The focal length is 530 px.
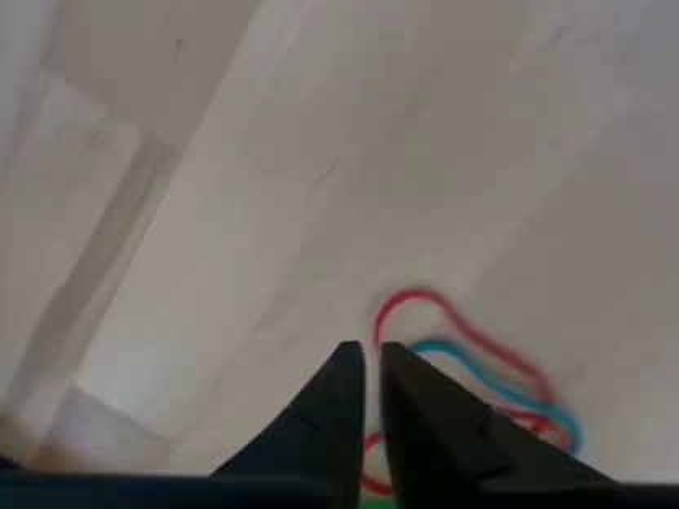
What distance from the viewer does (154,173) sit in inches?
6.15

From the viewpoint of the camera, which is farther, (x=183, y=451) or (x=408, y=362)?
(x=183, y=451)

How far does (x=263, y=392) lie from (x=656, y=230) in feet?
0.433

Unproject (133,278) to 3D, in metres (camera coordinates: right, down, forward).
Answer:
(-0.068, 0.008, 0.171)

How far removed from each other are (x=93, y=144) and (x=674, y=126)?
160 millimetres

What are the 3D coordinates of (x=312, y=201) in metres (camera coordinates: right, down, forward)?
(-0.008, -0.015, 0.156)

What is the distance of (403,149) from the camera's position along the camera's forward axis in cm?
14.8

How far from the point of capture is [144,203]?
0.160m

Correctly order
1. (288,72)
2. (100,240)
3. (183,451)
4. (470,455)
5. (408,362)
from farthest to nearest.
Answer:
(183,451) > (100,240) > (288,72) > (408,362) > (470,455)

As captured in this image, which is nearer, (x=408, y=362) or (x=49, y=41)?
(x=408, y=362)

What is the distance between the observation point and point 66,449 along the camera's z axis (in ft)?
0.669

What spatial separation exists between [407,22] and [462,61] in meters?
0.017

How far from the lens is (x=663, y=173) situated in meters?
0.147

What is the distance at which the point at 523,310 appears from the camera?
0.541 ft

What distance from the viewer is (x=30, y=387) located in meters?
0.193

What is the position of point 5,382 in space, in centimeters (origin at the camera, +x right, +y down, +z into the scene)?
(-12.9, 4.9, 19.3)

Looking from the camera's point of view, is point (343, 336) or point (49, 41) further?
point (343, 336)

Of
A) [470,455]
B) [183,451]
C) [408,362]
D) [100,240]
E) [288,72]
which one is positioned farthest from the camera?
[183,451]

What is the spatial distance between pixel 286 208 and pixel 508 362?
0.285 feet

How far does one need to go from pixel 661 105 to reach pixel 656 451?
0.115 metres

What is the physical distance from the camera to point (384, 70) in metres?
0.141

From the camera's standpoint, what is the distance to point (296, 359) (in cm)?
17.8

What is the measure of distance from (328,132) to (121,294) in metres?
0.089
